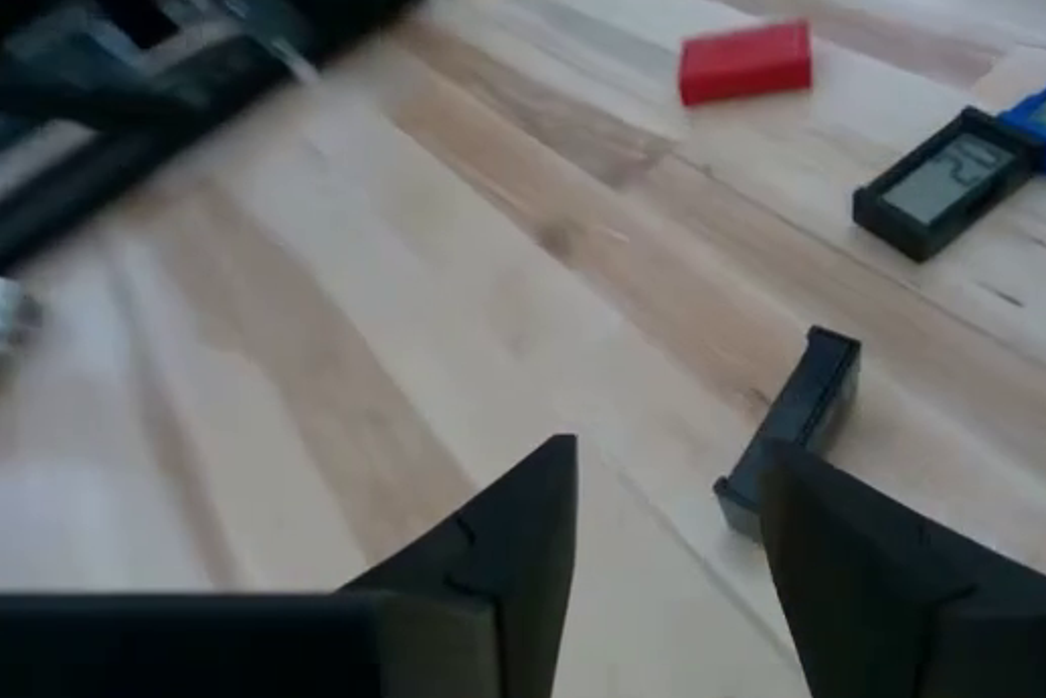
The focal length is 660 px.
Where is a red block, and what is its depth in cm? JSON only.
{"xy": [739, 63], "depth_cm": 30.9}
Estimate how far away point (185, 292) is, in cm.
36.2
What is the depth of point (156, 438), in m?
0.307
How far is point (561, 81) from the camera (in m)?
0.368
